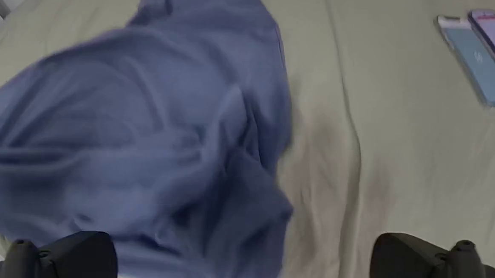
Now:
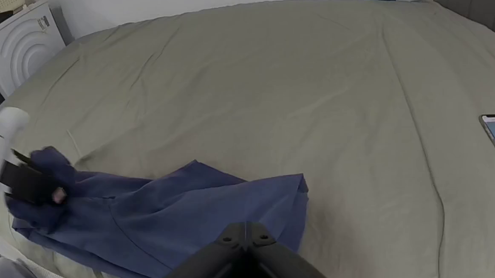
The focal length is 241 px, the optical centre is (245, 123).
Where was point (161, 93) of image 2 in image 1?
[57, 45]
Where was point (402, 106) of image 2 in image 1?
[315, 6]
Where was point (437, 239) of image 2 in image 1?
[346, 199]
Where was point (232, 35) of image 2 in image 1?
out of view
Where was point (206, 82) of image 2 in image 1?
[96, 22]
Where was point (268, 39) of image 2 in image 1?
out of view
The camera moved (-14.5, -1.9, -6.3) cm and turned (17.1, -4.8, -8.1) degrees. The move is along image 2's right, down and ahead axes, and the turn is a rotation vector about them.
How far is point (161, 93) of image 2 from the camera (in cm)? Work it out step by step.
Same point in image 1: (57, 45)
Lens distortion: too large to triangulate
Depth ≈ 50.6 cm
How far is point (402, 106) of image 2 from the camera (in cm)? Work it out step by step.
Same point in image 1: (315, 6)
Lens distortion: too large to triangulate
Depth ≈ 36.7 cm
